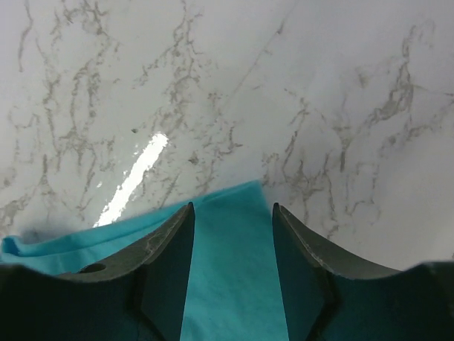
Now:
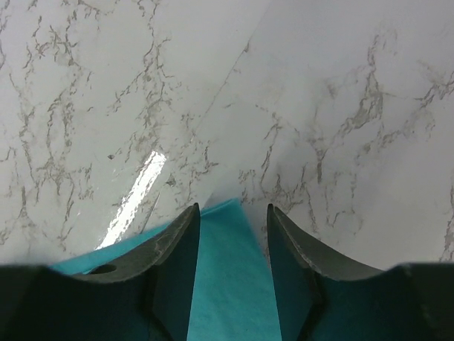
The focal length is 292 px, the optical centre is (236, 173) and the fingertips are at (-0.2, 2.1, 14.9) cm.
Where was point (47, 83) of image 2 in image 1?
[73, 50]
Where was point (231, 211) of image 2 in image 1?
[251, 193]
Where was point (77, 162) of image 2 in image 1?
[100, 134]
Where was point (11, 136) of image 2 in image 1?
[35, 103]
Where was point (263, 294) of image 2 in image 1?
[276, 276]
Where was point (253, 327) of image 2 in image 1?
[264, 307]
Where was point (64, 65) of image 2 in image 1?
[92, 33]
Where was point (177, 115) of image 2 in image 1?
[204, 93]
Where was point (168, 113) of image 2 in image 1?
[195, 90]
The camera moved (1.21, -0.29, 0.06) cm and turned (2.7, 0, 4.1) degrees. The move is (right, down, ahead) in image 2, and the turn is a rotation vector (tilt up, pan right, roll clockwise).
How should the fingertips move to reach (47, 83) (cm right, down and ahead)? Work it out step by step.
In image 1: (73, 50)
Lens distortion: small
Without the rotation = (73, 50) rotated by (-2.7, 0, -4.1) degrees = (68, 78)
Shift in x = 68 − 47 = 21 px
Pixels from centre = 68 − 236 = -168 px
Depth = (focal length × move right − pixels from centre × move ahead) / shift = (292 × 1.21 − (-168) × 0.06) / 21 = (353.32 − (-10.08)) / 21 = 363.4 / 21 = 17.3 cm
Right of the camera ≈ -11.4 cm
Down from the camera ≈ -5.4 cm
From the fingertips = (right, down, depth) − fingertips = (-11.4, -5.4, 17.3) − (-0.2, 2.1, 14.9) = (-11.2, -7.5, 2.4) cm
Would closing now pinch that exact spot? no
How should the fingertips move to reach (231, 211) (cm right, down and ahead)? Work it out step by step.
In image 1: (251, 193)
Lens distortion: small
Without the rotation = (251, 193) rotated by (-2.7, 0, -4.1) degrees = (253, 206)
Shift in x = 253 − 231 = 22 px
Pixels from centre = 253 − 236 = 17 px
Depth = (focal length × move right − pixels from centre × move ahead) / shift = (292 × 1.21 − 17 × 0.06) / 22 = (353.32 − 1.02) / 22 = 352.3 / 22 = 16.0 cm
Right of the camera = (x − centre x) × depth / focal length = (231 − 236) × 16.0 / 292 = -0.3 cm
Down from the camera = (y − centre y) × depth / focal length = (211 − 173) × 16.0 / 292 = 2.1 cm
From the fingertips = (right, down, depth) − fingertips = (-0.3, 2.1, 16.0) − (-0.2, 2.1, 14.9) = (-0.1, 0.0, 1.1) cm
Would closing now pinch that exact spot? maybe
